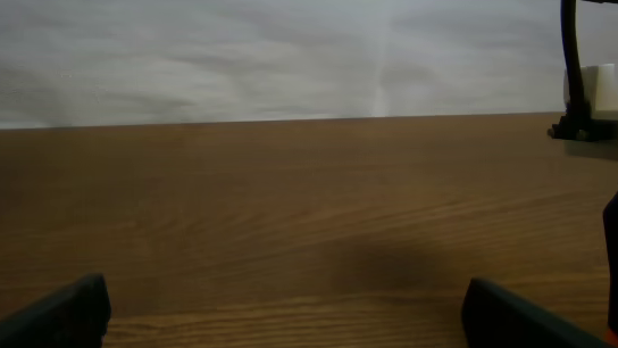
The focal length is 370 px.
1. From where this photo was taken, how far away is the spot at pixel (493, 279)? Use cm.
~35 cm
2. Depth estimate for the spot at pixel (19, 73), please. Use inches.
~20 in
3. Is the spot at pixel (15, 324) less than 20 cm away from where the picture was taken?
Yes
